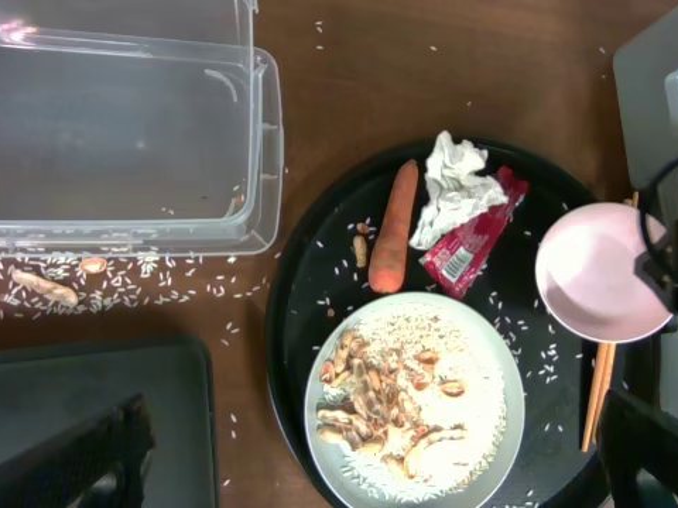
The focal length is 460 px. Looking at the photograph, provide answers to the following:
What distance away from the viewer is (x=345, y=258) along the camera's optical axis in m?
0.40

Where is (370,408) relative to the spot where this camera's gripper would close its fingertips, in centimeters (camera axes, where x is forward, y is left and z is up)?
(27.4, -1.9, -9.1)

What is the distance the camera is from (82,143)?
15.57 inches

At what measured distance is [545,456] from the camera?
395mm

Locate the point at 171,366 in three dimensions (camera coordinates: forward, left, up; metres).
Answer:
(0.371, 0.130, -0.088)

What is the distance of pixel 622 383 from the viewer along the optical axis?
0.42 metres

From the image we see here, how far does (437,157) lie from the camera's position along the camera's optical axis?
41.1cm

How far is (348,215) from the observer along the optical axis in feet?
1.35

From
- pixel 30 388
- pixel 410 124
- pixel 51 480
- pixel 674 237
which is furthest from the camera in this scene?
pixel 410 124

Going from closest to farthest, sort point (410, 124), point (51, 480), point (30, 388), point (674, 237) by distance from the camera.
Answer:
point (51, 480) → point (674, 237) → point (30, 388) → point (410, 124)

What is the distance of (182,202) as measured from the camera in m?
0.40

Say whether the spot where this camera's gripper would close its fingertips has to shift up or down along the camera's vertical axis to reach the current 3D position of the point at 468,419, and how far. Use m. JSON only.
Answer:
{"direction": "down", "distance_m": 0.108}

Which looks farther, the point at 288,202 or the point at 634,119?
the point at 634,119

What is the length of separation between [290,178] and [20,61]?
23.8 centimetres

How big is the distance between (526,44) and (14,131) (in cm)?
48.8

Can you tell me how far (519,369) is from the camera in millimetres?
405

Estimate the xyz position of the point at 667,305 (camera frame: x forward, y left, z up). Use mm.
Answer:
(303, -233, -37)

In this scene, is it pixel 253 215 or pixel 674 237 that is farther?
pixel 253 215

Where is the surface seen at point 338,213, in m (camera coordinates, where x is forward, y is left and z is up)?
(0.410, 0.000, 0.036)

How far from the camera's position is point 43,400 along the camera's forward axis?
0.36 metres

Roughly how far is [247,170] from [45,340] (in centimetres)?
20.4

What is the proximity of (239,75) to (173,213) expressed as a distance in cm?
14.0

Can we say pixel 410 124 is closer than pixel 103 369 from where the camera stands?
No

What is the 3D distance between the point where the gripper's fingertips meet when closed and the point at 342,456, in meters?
0.30

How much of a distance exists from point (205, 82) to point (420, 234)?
234 millimetres

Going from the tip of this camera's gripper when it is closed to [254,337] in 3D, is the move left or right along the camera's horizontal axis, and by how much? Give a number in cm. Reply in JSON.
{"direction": "left", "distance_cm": 7.6}

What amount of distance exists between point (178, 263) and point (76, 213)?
8.8 centimetres
